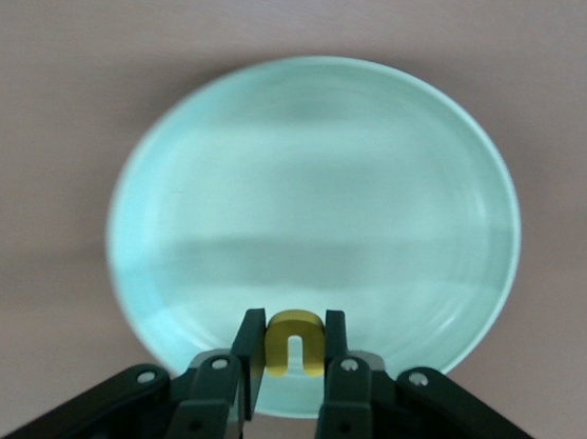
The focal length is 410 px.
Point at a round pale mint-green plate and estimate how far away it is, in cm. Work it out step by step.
Position in the image: (315, 183)
Opposite edges: (110, 213), (519, 219)
Apparent size = sqrt((519 - 110)^2 + (219 - 213)^2) = 409 px
Actual size: about 18.9 cm
Distance from the camera = focal length * actual size / apparent size = 410 * 18.9 / 409 = 18.9 cm
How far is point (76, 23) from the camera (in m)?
0.18
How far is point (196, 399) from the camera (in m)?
0.10
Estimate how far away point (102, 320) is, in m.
0.23
